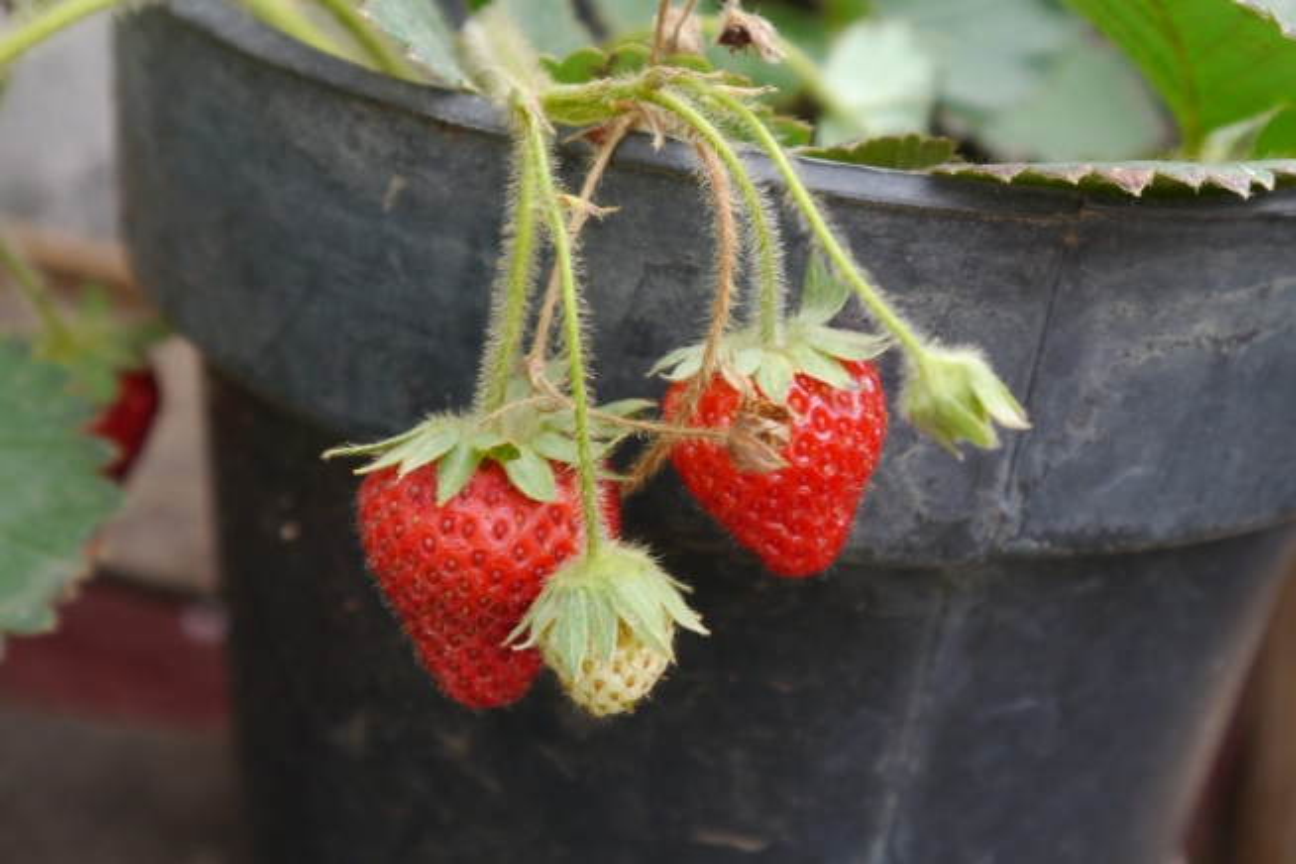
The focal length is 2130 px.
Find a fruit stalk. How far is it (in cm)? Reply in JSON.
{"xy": [569, 329], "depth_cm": 21.2}
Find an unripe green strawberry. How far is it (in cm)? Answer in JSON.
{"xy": [613, 674], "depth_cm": 21.8}
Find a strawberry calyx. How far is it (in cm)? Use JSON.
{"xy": [498, 442], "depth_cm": 22.3}
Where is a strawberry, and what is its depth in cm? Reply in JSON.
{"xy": [476, 534], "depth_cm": 22.2}
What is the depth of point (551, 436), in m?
0.227
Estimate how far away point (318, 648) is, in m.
0.310
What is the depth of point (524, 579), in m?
0.225
